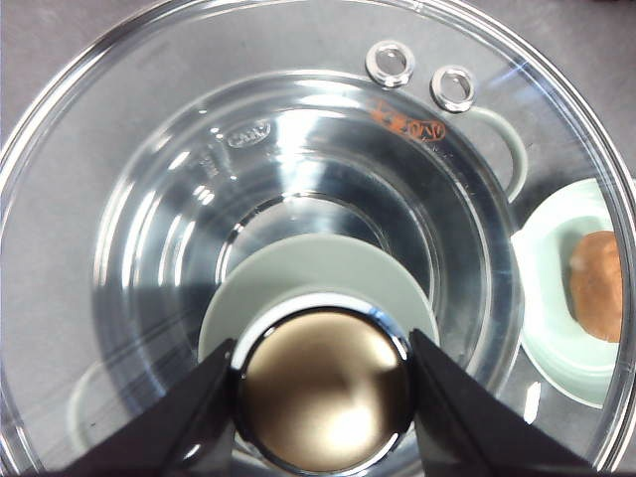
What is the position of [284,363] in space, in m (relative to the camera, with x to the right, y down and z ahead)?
(-0.010, 0.026, 0.094)

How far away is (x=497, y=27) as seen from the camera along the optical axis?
17.4 cm

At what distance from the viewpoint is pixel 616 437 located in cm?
16.3

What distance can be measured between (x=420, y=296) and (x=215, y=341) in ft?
0.195

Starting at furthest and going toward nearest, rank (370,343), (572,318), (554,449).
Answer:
(572,318) → (370,343) → (554,449)

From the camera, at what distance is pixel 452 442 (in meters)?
0.077

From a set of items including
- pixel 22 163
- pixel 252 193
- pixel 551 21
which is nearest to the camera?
pixel 22 163

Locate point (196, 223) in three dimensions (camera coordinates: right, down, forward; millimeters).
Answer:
(-90, -10, 304)

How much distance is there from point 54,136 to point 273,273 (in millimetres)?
347

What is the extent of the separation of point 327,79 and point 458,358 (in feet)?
0.617

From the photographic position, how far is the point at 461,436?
7.3 centimetres

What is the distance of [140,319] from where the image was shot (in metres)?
0.261

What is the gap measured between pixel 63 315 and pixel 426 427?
359mm

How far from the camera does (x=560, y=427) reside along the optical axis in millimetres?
397

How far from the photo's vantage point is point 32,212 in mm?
369

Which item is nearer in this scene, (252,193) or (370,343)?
(370,343)

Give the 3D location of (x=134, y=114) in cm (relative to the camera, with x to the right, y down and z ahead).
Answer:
(-16.7, -10.5, 38.7)

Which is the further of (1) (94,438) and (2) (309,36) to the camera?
(2) (309,36)

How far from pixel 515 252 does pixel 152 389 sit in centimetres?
22.1

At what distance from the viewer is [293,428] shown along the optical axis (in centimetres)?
9.2

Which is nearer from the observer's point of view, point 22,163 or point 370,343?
point 370,343

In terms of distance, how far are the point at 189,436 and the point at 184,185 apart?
227 mm

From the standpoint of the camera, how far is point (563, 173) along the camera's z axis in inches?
16.71
